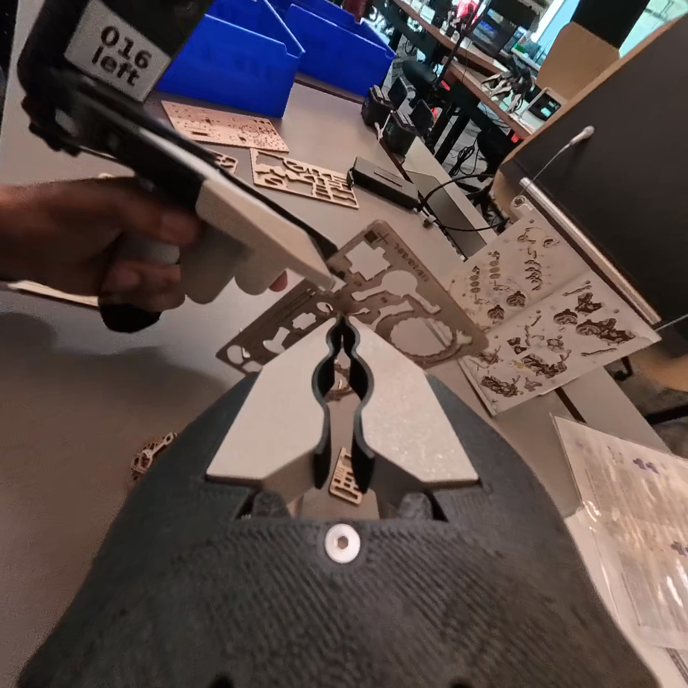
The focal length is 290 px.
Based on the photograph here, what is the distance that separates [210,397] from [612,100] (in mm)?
511

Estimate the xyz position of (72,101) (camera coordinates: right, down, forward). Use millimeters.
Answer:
(-108, -96, 115)

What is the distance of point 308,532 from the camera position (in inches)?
2.02

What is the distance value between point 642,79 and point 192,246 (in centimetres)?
47.5

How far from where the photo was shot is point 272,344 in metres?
0.271

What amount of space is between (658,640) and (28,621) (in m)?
0.494

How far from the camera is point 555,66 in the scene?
1.409 m

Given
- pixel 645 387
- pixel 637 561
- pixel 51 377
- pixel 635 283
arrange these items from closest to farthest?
pixel 51 377 → pixel 635 283 → pixel 637 561 → pixel 645 387

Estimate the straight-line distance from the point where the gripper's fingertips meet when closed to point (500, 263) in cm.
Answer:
27.4

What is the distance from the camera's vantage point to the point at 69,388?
0.203 m

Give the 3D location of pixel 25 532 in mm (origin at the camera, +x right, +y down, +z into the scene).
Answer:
(-178, 105, 162)

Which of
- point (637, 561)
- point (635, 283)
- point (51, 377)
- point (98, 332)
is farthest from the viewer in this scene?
point (637, 561)

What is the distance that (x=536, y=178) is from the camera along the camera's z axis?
0.348 meters

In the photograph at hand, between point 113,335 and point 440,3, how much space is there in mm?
2861

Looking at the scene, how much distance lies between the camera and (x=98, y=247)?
0.161m

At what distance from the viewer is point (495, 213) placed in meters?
2.132

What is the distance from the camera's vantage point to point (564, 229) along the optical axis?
1.093 ft

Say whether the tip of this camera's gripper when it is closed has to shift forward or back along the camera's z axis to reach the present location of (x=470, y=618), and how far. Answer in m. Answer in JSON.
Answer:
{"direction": "back", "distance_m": 0.111}

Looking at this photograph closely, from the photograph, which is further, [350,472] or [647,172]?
[647,172]

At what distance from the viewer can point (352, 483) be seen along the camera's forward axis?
24.0 centimetres

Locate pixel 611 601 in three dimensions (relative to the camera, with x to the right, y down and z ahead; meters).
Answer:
(0.255, 0.246, 0.276)

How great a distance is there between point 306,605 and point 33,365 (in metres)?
0.266

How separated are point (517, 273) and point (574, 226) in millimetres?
76

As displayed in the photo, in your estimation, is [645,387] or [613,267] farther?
[645,387]

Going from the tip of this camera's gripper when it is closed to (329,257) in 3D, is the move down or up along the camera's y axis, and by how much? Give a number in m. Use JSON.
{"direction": "up", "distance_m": 0.035}

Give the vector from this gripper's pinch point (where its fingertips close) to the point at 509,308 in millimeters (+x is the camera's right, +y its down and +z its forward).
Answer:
(194, -27, 185)

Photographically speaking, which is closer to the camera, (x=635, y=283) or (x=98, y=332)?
(x=98, y=332)
